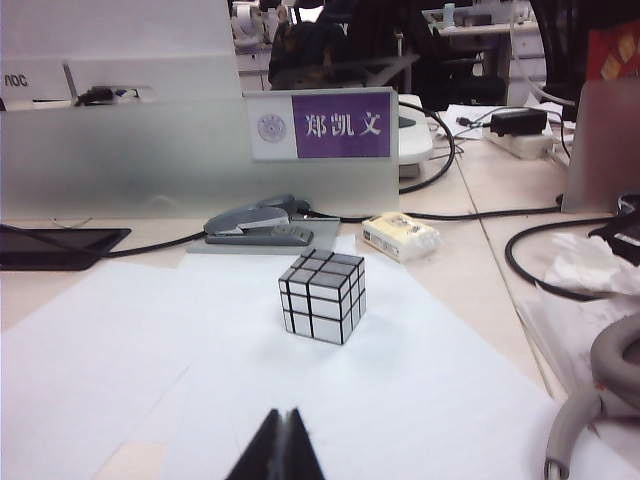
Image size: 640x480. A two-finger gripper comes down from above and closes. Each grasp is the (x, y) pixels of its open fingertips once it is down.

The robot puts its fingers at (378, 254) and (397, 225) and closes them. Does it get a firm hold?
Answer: Yes

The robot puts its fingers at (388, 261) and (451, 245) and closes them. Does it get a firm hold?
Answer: Yes

